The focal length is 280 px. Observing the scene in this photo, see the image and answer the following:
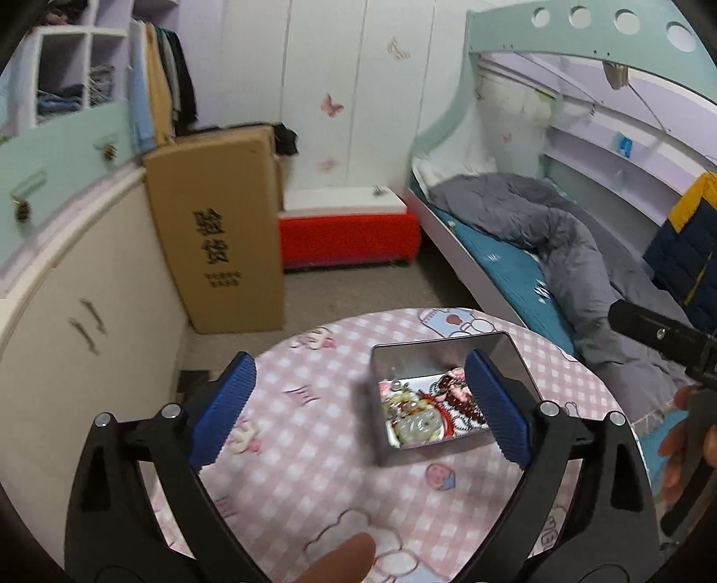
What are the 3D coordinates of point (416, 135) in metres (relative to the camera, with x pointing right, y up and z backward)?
(0.334, 0.850, -1.487)

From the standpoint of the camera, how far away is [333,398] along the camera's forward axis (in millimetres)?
256

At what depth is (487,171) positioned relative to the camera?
166.5cm

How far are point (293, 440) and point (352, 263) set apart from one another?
4.409ft

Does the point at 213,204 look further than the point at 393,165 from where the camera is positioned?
No

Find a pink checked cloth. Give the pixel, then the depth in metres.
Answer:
[313, 471], 0.195 metres

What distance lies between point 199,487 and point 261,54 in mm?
1606

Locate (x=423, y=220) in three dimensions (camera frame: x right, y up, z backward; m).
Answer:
(0.347, 0.312, -1.495)

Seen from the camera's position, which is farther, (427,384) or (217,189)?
(217,189)

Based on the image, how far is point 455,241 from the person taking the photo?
1.193 m

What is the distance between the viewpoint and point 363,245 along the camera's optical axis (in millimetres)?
1464

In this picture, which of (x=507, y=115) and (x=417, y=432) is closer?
(x=417, y=432)

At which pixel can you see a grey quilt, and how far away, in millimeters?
[560, 242], 910 millimeters

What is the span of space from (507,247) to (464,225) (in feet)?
0.766

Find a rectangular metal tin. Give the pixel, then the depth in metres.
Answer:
(515,358), 0.233 metres

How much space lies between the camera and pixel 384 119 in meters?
1.399

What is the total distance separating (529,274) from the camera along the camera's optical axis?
3.159 ft

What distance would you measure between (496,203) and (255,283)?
1186mm

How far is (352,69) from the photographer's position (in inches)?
46.45

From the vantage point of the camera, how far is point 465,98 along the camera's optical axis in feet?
4.438
